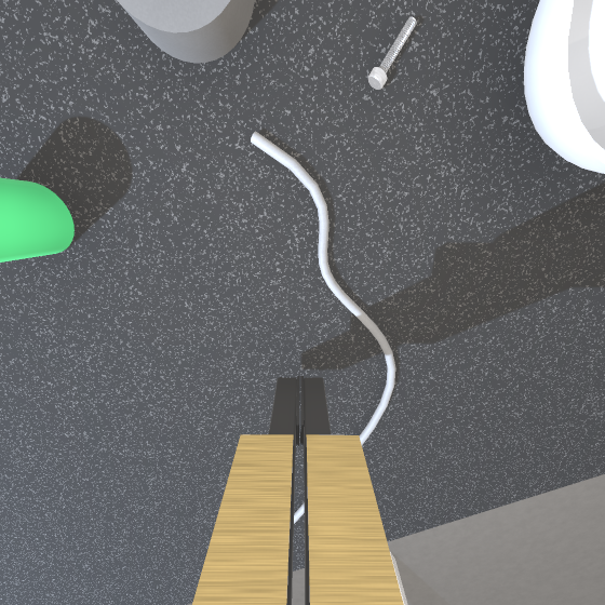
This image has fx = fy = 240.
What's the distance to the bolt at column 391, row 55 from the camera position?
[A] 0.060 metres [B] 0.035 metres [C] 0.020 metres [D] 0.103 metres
D
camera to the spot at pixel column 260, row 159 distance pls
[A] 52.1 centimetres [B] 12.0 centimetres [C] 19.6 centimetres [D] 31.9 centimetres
B
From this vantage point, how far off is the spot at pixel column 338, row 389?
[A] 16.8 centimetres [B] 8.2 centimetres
A
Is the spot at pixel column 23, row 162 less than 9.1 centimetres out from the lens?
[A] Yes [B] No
B
